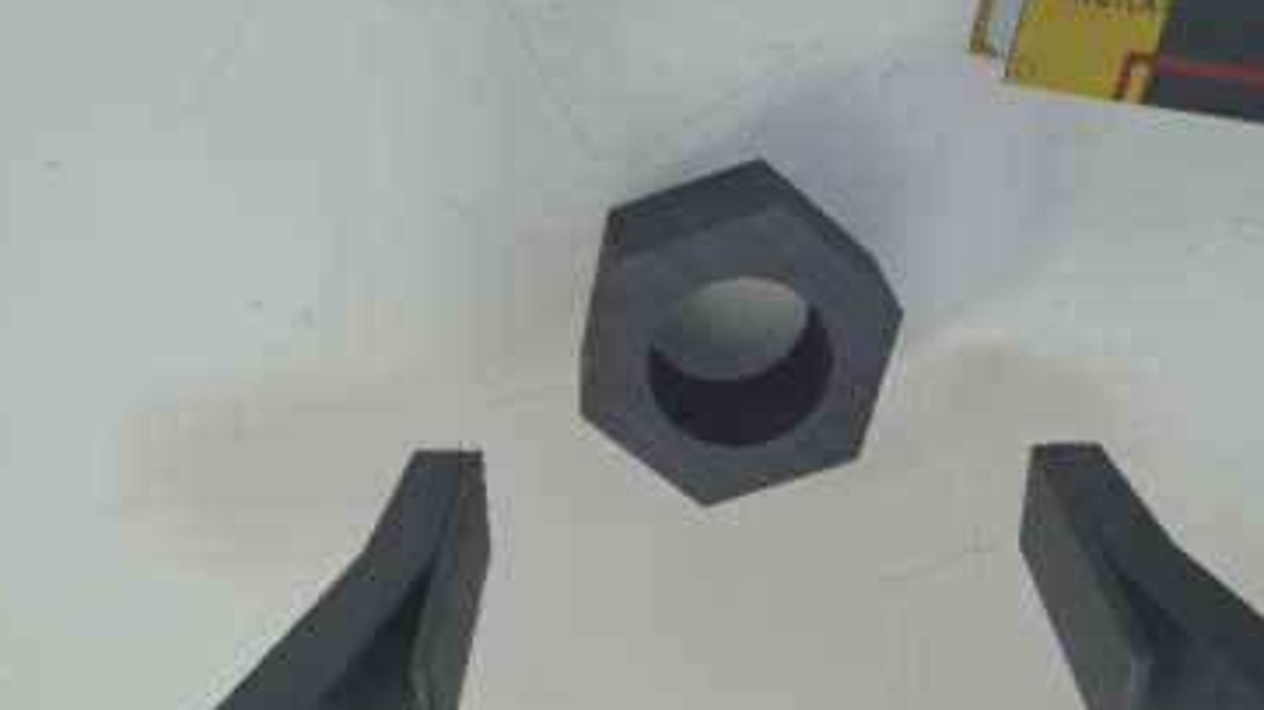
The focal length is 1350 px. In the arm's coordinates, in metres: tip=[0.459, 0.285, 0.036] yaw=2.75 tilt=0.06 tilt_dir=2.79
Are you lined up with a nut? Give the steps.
Nut: at (761, 407)
Where the gripper would land: (745, 451)
Offset right in the picture ≈ 0.003 m
Offset up in the picture ≈ 0.002 m
Picture right, in the arm's axes = (cos(yaw), sin(yaw)) = (cos(2.75), sin(2.75)) = (-0.924, 0.382)
Picture up, in the arm's axes = (-sin(yaw), cos(yaw)) = (-0.382, -0.924)
Move = offset right * picture right + offset up * picture up = 0.003 * (-0.924, 0.382) + 0.002 * (-0.382, -0.924) = (-0.004, -0.001) m
Target = tip + move = (0.459, 0.285) + (-0.004, -0.001) = (0.455, 0.284) m
Distance to move = sqrt((-0.004)^2 + (-0.001)^2) = 0.004 m
Lined up (within 0.02 m)? 0.004 < 0.02, so yes
